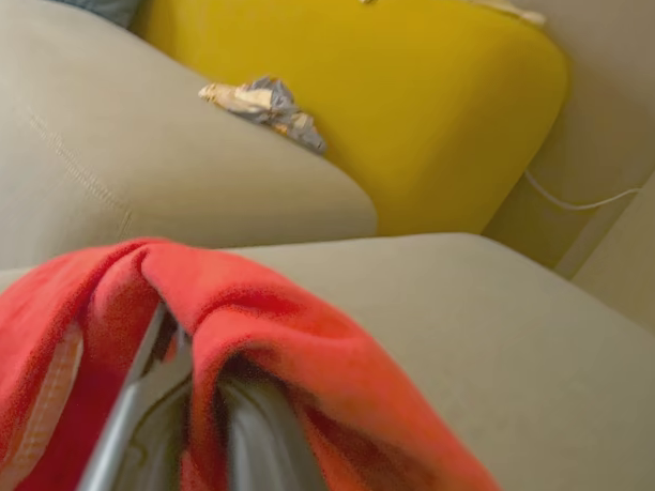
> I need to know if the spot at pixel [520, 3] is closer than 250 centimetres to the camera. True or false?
true
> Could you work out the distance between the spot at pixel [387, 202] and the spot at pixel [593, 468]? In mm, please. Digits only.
545
